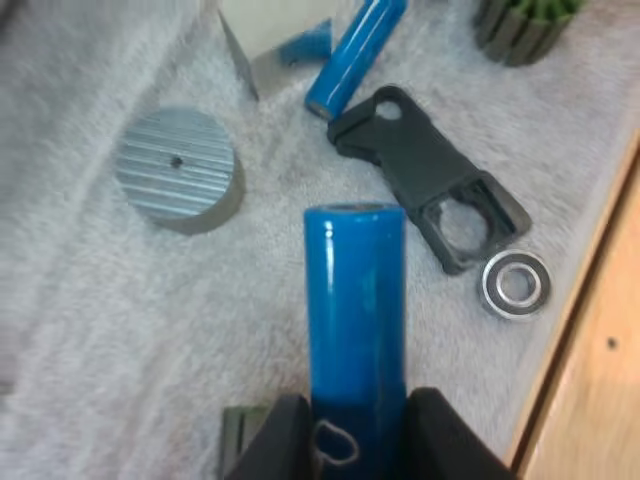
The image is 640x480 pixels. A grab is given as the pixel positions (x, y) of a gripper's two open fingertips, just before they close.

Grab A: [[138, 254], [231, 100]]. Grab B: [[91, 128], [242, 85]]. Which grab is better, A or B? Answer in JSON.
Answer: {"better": "A", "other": "slips"}

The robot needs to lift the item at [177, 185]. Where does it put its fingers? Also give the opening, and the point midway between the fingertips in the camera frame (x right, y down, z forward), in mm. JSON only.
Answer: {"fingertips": [[124, 228], [249, 127]], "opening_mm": 72, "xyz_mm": [-65, -33, 275]}

